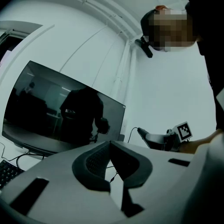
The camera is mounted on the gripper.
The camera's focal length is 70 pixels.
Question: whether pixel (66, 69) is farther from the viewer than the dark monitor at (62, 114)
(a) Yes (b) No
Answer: (a) Yes

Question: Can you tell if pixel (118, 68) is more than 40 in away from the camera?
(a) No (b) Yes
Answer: (a) No

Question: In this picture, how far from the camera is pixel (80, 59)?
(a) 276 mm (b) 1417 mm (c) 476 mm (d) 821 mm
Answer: (c) 476 mm

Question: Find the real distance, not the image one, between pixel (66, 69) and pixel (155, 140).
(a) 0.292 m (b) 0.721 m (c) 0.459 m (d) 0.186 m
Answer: (b) 0.721 m

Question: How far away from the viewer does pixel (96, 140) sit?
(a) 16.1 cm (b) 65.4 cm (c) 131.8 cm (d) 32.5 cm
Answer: (d) 32.5 cm

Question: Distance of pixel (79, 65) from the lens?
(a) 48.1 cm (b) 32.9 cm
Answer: (a) 48.1 cm

